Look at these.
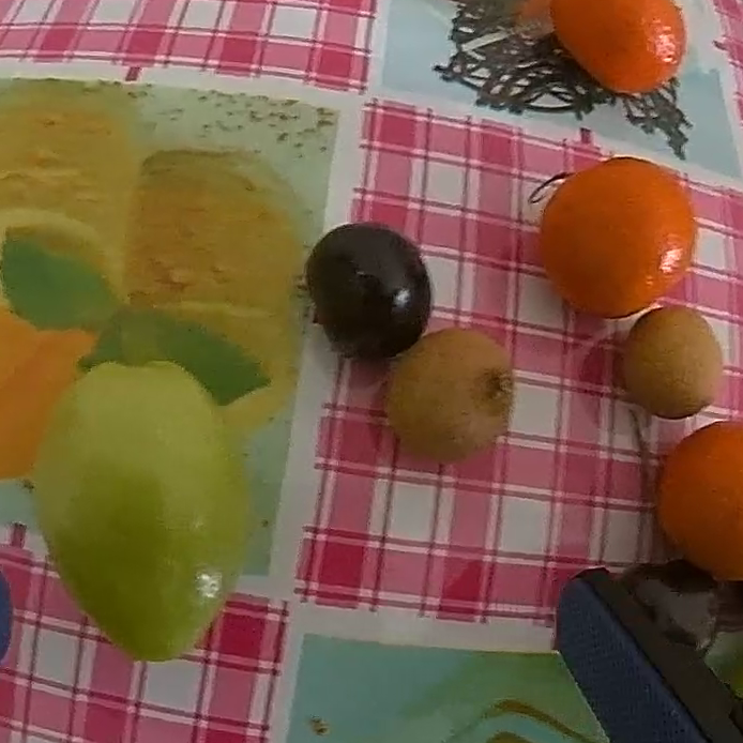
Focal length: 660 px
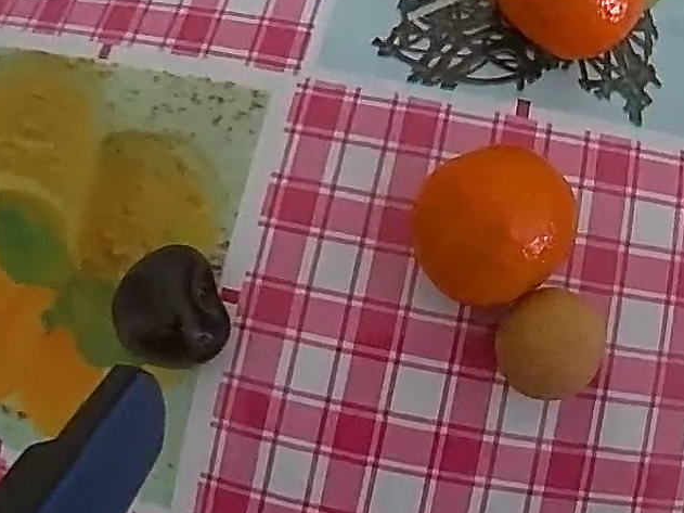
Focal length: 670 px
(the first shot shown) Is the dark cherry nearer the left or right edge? right
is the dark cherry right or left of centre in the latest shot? left
